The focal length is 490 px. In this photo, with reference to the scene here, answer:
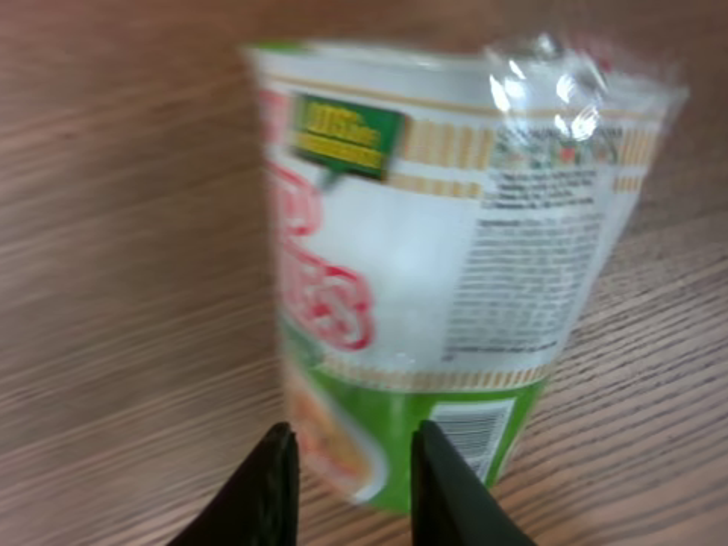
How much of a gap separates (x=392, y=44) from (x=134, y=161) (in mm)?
90

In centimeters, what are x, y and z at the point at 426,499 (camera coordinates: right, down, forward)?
(0.9, 3.4, 7.4)

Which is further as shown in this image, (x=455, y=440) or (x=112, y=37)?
(x=112, y=37)

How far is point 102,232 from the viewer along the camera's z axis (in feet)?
0.506

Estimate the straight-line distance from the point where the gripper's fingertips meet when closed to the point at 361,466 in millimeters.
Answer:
26

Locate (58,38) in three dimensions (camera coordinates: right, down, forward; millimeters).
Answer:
(-88, -67, 139)

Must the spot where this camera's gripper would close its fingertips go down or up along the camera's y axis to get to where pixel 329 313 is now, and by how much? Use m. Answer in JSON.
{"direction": "up", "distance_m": 0.026}

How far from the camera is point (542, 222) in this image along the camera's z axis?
9.4 centimetres

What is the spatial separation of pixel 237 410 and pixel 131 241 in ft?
0.232

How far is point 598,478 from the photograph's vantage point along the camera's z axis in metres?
0.230

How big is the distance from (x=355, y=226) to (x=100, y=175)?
10.0 cm

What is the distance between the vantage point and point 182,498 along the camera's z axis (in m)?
0.184

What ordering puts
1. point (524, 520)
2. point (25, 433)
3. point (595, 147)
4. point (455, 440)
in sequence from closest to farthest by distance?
point (595, 147)
point (455, 440)
point (25, 433)
point (524, 520)

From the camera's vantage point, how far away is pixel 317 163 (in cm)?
9.2

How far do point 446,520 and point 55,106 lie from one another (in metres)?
0.153

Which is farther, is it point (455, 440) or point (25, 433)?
point (25, 433)

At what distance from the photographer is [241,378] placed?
0.177 m

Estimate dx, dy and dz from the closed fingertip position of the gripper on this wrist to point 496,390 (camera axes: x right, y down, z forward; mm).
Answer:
(32, -8, 16)

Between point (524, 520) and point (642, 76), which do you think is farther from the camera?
point (524, 520)

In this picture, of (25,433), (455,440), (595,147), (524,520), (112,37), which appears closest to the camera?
(595,147)

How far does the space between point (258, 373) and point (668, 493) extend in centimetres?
21.3

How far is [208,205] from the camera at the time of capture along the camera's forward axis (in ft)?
0.523

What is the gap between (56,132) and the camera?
0.475 feet

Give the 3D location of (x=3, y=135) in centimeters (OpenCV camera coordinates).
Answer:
(-10.6, -4.0, 14.2)

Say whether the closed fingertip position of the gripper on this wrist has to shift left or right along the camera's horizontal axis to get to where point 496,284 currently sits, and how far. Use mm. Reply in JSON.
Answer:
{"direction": "right", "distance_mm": 28}

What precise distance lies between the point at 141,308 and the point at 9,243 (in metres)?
0.043

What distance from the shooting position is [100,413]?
169 millimetres
